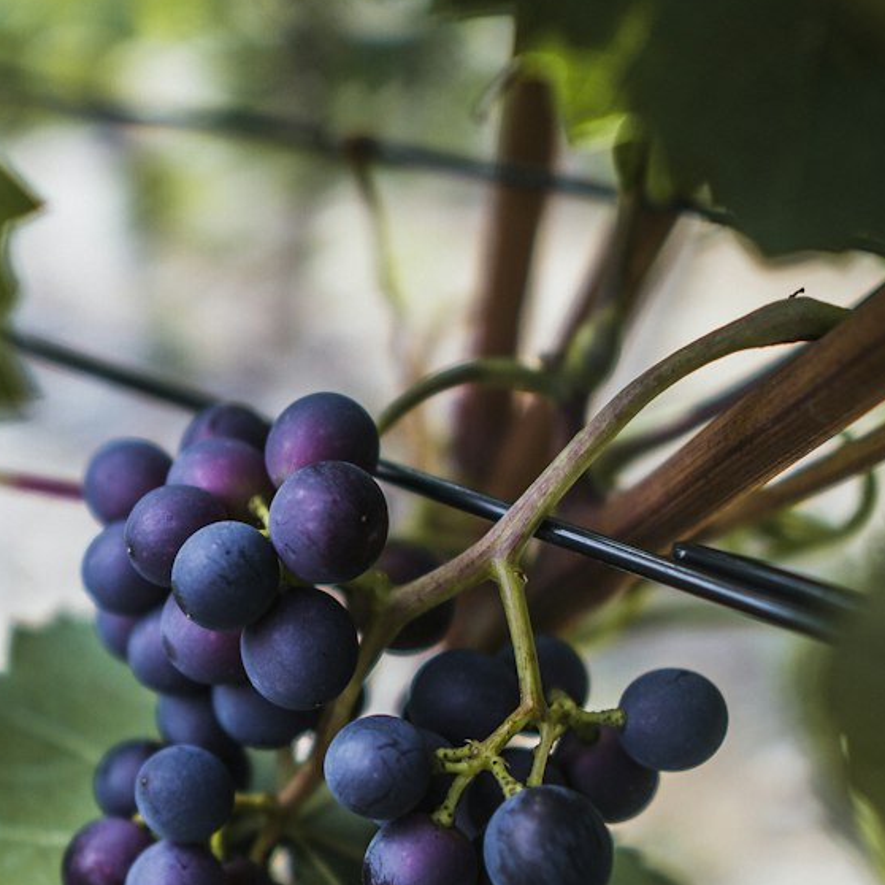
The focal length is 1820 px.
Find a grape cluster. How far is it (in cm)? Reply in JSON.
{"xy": [508, 785], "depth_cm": 20.9}
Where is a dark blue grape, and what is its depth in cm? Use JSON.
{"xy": [549, 852], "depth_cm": 20.0}
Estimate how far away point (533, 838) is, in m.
0.20
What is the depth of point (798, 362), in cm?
19.8
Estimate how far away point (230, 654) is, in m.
0.23
